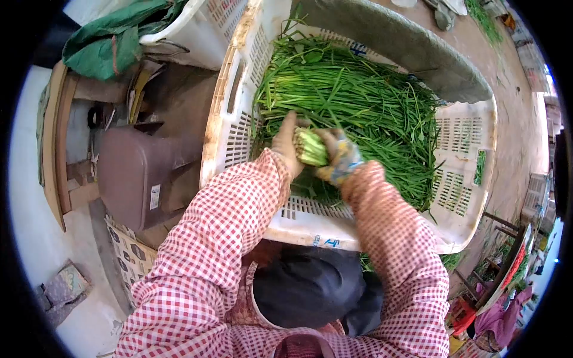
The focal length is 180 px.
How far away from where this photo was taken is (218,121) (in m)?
0.260

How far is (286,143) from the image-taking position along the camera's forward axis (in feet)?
1.048

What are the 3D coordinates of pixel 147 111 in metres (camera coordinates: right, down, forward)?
(-0.654, -0.296, 0.623)

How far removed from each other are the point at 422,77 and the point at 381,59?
14.6 centimetres

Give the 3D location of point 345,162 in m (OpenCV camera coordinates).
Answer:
(0.104, -0.023, 0.324)

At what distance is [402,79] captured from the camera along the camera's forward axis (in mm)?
443

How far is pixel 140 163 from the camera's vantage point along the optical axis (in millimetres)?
336

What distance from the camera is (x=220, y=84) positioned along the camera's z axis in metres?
0.249

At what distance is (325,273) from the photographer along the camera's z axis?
220 millimetres

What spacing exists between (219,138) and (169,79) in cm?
60.3

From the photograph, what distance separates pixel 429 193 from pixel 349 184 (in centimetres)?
43.2

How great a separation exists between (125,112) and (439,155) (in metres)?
1.204

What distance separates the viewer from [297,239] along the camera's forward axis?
0.291m

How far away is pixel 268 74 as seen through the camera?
41.1cm

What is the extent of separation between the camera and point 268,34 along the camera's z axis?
0.333 m

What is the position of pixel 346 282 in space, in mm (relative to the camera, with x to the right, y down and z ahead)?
(78, 144, 207)
